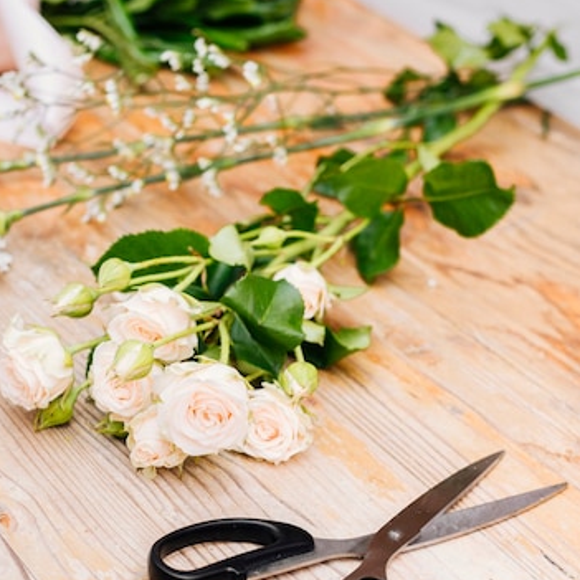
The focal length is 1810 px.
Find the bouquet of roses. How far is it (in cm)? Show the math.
Position in the image: (197, 337)
Endpoints: (15, 404), (359, 288)
Size in pixels = sqrt((359 - 15)**2 + (404 - 288)**2) = 363 px
Actual size ~ 16.0 cm
Depth = focal length * actual size / size in pixels = 1810 * 16.0 / 363 = 79.8 cm
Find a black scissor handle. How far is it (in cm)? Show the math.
Position in the image: (228, 567)
Endpoints: (149, 575), (308, 532)
Size in pixels = sqrt((308 - 149)**2 + (575 - 532)**2) = 165 px
Actual size ~ 6.7 cm
Depth = focal length * actual size / size in pixels = 1810 * 6.7 / 165 = 73.5 cm
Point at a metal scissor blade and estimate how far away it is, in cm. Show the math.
Position in the image: (481, 516)
Endpoints: (367, 544), (567, 484)
Size in pixels = sqrt((567 - 367)**2 + (544 - 484)**2) = 209 px
Actual size ~ 9.0 cm
Depth = focal length * actual size / size in pixels = 1810 * 9.0 / 209 = 77.9 cm
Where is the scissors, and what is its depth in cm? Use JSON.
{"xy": [314, 551], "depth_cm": 74.8}
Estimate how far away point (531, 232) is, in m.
1.011
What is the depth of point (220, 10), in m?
1.181
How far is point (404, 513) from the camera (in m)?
0.771
